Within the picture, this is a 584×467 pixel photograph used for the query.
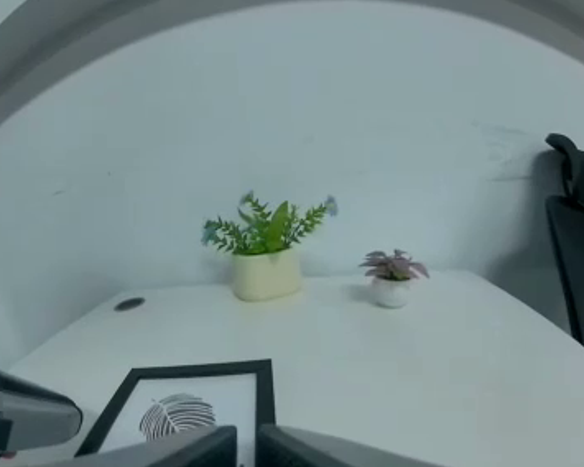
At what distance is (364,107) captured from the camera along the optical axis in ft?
1.602

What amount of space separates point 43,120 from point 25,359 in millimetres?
605

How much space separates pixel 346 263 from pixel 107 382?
0.472m

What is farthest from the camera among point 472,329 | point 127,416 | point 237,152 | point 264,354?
point 237,152

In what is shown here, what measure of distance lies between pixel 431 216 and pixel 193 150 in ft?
1.658

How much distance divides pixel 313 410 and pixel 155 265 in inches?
19.47

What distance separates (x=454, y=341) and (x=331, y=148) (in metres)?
0.388

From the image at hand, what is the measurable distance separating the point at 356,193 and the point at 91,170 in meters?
0.594

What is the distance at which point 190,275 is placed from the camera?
0.526 m

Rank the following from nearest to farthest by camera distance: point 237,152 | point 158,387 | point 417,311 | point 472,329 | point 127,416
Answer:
point 127,416 < point 158,387 < point 472,329 < point 417,311 < point 237,152

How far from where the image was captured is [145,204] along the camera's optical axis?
0.503 metres

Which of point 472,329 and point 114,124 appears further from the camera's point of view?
point 114,124

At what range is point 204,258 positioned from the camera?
0.522 metres

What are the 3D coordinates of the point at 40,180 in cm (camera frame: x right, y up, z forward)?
(-64.9, 19.4, 47.9)

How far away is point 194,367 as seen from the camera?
0.207m

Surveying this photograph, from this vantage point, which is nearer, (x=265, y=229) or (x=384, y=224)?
(x=265, y=229)

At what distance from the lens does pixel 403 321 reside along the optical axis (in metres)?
0.314

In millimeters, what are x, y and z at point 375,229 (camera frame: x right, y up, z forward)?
(172, 12, 521)

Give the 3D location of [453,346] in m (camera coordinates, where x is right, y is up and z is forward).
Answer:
(0.192, -0.117, 0.250)

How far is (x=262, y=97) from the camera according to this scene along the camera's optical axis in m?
0.482

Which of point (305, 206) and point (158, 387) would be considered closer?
point (158, 387)

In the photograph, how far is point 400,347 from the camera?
0.255 meters

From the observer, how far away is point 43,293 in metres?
0.516
